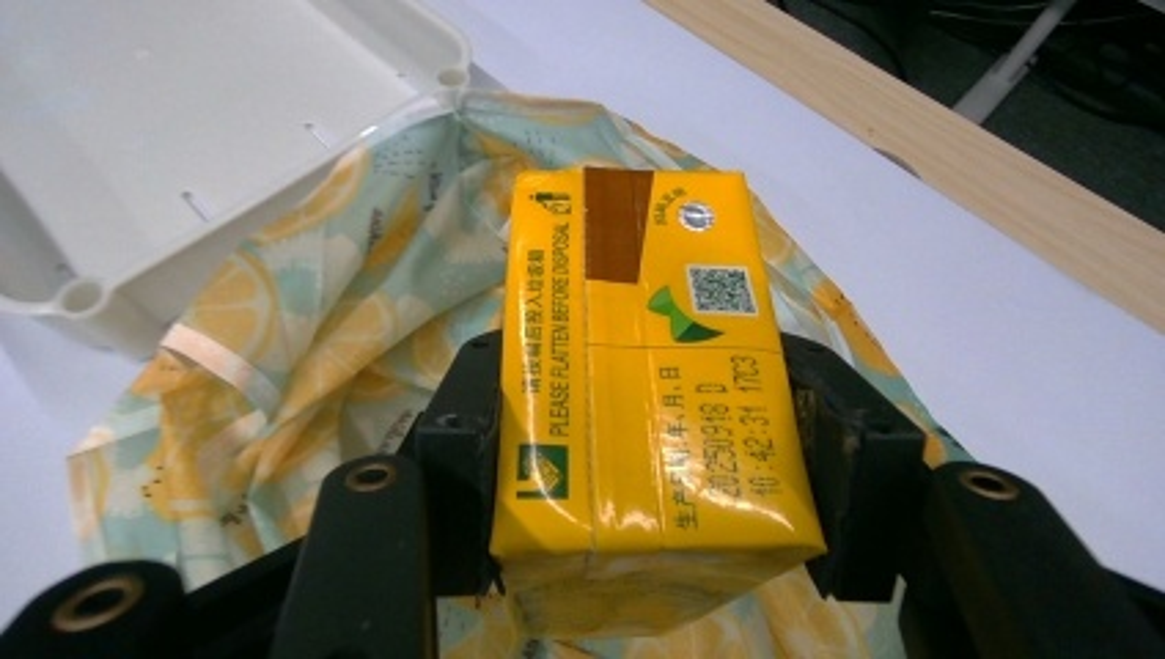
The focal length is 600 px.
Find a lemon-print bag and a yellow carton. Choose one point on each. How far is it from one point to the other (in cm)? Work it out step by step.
Lemon-print bag: pixel (284, 385), depth ≈ 17.8 cm
Yellow carton: pixel (652, 514), depth ≈ 7.2 cm
Difference in the image plane ≈ 9.7 cm
Depth difference = 17.8 - 7.2 = 10.6 cm
Distance = sqrt(difference in the image plane^2 + depth difference^2) = sqrt(9.7^2 + 10.6^2) = 14.4 cm
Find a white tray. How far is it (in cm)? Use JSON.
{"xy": [188, 105], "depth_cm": 29.4}
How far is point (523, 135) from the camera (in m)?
0.210
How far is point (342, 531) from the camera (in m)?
0.059
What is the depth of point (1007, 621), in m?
0.049
